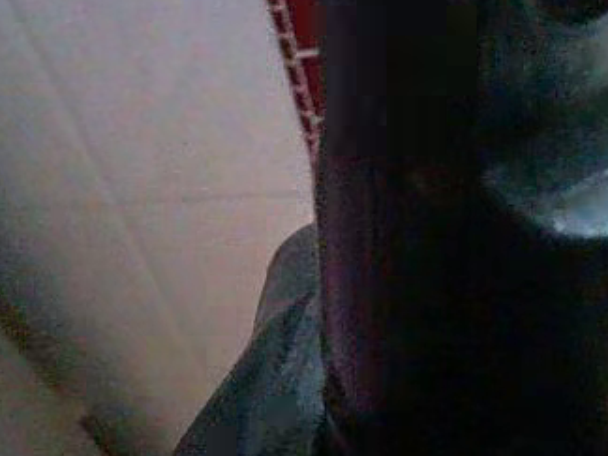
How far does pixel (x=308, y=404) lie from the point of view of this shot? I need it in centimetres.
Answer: 6.2
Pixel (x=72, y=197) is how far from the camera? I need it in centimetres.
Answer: 66.3
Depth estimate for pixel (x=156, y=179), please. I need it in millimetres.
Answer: 619
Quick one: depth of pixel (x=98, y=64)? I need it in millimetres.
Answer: 558
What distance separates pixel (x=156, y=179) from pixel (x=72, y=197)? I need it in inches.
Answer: 3.5
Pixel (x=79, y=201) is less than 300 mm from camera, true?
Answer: no
